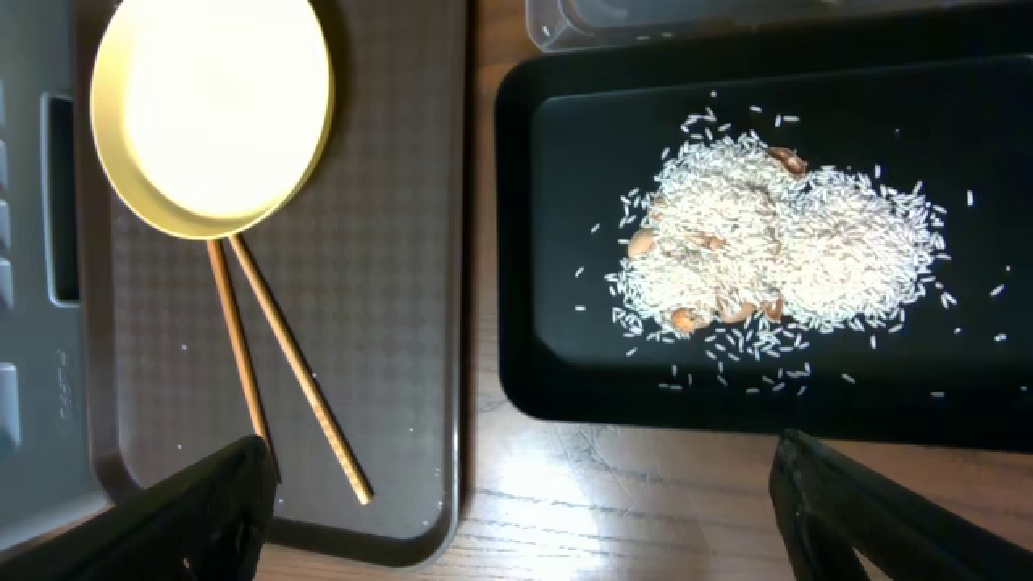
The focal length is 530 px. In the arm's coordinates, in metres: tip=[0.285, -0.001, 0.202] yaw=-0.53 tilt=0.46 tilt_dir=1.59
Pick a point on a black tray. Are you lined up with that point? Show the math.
Black tray: pixel (906, 89)
Where the gripper would land: (606, 336)
Offset right in the image ≈ 0.144 m
Offset up in the image ≈ 0.127 m
Image right, in the arm's axes = (cos(yaw), sin(yaw)) = (cos(-0.53), sin(-0.53)) = (0.863, -0.506)
Image up, in the arm's axes = (-sin(yaw), cos(yaw)) = (0.506, 0.863)
Move = offset right × image right + offset up × image up = 0.144 × (0.863, -0.506) + 0.127 × (0.506, 0.863) = (0.189, 0.037) m
Target = tip + move = (0.285, -0.001) + (0.189, 0.037) = (0.474, 0.036) m
Distance to move = √(0.189² + 0.037²) = 0.193 m
Lined up (within 0.02 m)? 0.193 ≥ 0.02, so no
